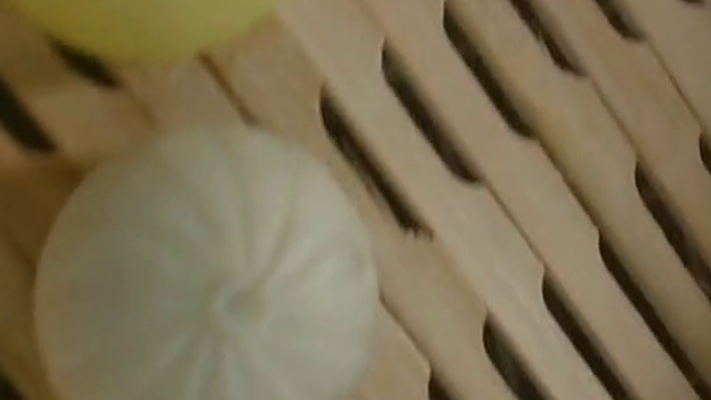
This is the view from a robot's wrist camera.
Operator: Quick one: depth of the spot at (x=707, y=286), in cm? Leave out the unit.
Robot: 22.8
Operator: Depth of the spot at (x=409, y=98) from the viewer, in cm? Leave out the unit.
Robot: 21.3
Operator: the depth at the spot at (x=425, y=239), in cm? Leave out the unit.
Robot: 21.1
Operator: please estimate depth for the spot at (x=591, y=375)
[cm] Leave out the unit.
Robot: 21.9
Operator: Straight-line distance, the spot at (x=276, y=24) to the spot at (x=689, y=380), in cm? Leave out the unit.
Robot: 10.1
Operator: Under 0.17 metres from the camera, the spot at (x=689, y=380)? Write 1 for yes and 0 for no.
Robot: 0
